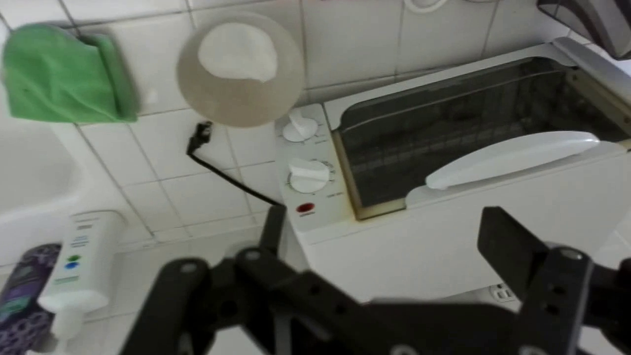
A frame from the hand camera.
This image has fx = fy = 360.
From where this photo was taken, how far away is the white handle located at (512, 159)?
30.0 cm.

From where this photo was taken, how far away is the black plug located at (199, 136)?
45.8 cm.

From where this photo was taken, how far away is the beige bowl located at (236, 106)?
40.3 cm.

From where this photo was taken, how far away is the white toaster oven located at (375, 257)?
36.8 cm.

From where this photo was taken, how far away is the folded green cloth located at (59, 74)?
36.5 cm.

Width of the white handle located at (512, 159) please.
2.8 cm.

